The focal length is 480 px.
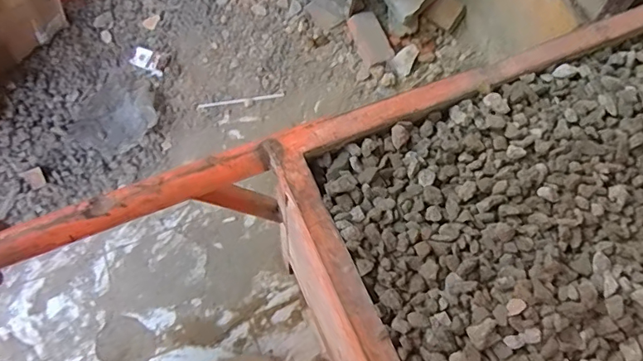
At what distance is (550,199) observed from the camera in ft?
1.831

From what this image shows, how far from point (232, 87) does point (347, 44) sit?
0.403 metres

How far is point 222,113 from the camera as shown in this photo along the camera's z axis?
1.505 metres

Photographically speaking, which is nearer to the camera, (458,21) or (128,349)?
(128,349)

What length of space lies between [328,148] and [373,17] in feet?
3.689

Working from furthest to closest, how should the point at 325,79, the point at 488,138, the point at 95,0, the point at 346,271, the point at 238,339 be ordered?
the point at 95,0 > the point at 325,79 > the point at 238,339 > the point at 488,138 > the point at 346,271

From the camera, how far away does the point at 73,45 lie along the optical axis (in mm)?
1613

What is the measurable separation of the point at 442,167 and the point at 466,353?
21.5cm

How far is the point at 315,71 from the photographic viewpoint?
5.114ft

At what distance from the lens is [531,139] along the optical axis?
590 millimetres

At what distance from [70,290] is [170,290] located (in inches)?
10.86

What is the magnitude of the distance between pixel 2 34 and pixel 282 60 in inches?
32.32

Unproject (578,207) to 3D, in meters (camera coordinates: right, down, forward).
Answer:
(0.298, 0.031, 0.557)

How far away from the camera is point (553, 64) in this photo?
663mm

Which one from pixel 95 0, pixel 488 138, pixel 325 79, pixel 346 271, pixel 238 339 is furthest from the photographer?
pixel 95 0

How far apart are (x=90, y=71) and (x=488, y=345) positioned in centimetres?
152.4

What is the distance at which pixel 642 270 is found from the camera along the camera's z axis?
0.528 meters

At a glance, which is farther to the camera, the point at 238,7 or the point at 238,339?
the point at 238,7

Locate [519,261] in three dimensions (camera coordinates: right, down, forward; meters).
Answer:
(0.219, 0.089, 0.529)

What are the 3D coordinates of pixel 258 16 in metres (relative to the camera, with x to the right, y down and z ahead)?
(-0.213, -0.560, 1.636)

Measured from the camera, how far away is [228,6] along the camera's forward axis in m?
1.661

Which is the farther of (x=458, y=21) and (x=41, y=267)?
(x=458, y=21)

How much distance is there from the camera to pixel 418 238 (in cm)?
54.6
